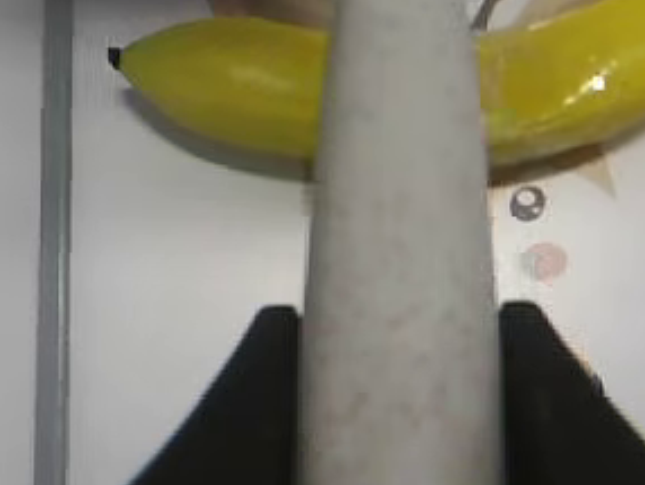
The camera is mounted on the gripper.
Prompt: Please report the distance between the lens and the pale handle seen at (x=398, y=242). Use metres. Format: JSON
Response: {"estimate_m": 0.101}

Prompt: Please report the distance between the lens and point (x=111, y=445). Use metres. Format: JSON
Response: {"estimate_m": 0.290}

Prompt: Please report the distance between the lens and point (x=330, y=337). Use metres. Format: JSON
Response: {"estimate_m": 0.099}

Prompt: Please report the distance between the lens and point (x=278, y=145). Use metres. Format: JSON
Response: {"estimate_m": 0.287}

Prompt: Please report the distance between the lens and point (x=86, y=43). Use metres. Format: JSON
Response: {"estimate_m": 0.320}

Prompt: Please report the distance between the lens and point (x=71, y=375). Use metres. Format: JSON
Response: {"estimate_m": 0.295}

